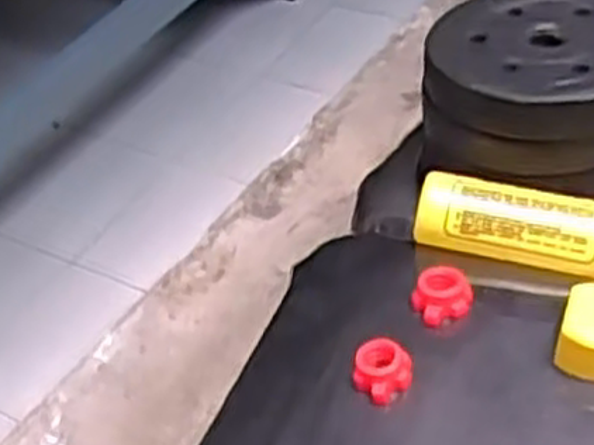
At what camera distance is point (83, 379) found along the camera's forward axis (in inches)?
59.36

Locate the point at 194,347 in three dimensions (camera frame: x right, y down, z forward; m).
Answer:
(-0.159, 0.195, 1.561)

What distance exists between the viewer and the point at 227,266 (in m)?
1.70

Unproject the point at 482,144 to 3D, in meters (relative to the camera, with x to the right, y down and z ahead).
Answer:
(0.148, -0.062, 0.832)

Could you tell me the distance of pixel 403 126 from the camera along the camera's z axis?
197.8 cm

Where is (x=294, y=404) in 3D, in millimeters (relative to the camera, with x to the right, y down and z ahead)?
(-1, 128, 704)

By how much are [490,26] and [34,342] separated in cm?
132.7

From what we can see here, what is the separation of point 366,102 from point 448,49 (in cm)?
116.5

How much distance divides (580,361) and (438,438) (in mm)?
109

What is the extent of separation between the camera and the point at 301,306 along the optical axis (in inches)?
31.36

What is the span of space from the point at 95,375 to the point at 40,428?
0.12m

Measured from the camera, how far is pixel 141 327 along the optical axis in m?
1.58

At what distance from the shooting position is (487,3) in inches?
35.04

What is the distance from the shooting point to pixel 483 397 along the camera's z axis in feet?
2.29

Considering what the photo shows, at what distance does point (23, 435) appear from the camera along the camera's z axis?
4.719ft

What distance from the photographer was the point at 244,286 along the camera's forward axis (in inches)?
66.14

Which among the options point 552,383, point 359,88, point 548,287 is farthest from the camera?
point 359,88

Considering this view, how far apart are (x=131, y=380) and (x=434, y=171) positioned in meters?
0.80

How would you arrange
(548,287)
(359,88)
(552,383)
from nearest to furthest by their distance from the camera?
(552,383), (548,287), (359,88)

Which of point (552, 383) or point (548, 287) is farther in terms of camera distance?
point (548, 287)

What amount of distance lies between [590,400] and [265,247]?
1076 millimetres

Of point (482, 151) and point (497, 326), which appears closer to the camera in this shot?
point (497, 326)
